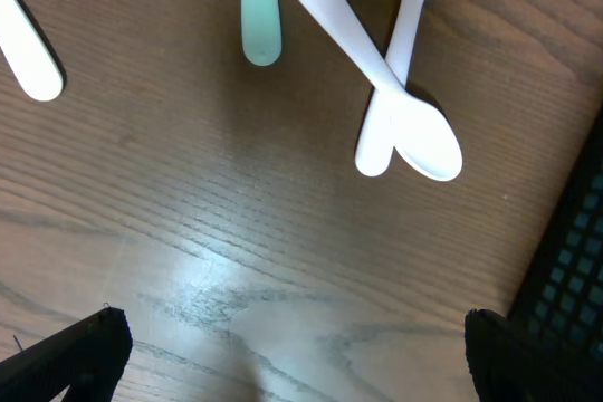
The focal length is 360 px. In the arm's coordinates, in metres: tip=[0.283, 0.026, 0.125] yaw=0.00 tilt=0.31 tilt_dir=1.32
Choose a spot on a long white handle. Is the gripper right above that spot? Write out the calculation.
Long white handle: pixel (30, 61)
Going straight down, the gripper lands at: (273, 221)
Offset right in the picture ~ -0.137 m
Offset up in the picture ~ 0.093 m
Picture right, in the arm's axes = (cos(yaw), sin(yaw)) = (cos(0.00), sin(0.00)) = (1.000, 0.000)
Picture up, in the arm's axes = (-sin(yaw), cos(yaw)) = (0.000, 1.000)
Move = offset right * picture right + offset up * picture up = -0.137 * (1.000, 0.000) + 0.093 * (0.000, 1.000) = (-0.137, 0.093) m
Goal = tip + move = (0.283, 0.026) + (-0.137, 0.093) = (0.146, 0.119) m
Length of the move = sqrt((-0.137)**2 + 0.093**2) = 0.166 m
Lined up (within 0.02 m)? 0.166 >= 0.02, so no
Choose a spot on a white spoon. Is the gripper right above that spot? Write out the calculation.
White spoon: pixel (426, 140)
Going straight down, the gripper lands at: (273, 221)
Offset right in the picture ~ 0.090 m
Offset up in the picture ~ 0.052 m
Picture right, in the arm's axes = (cos(yaw), sin(yaw)) = (cos(0.00), sin(0.00)) = (1.000, 0.000)
Picture up, in the arm's axes = (-sin(yaw), cos(yaw)) = (0.000, 1.000)
Move = offset right * picture right + offset up * picture up = 0.090 * (1.000, 0.000) + 0.052 * (0.000, 1.000) = (0.090, 0.052) m
Goal = tip + move = (0.283, 0.026) + (0.090, 0.052) = (0.373, 0.078) m
Length of the move = sqrt(0.090**2 + 0.052**2) = 0.104 m
Lined up (within 0.02 m)? 0.104 >= 0.02, so no
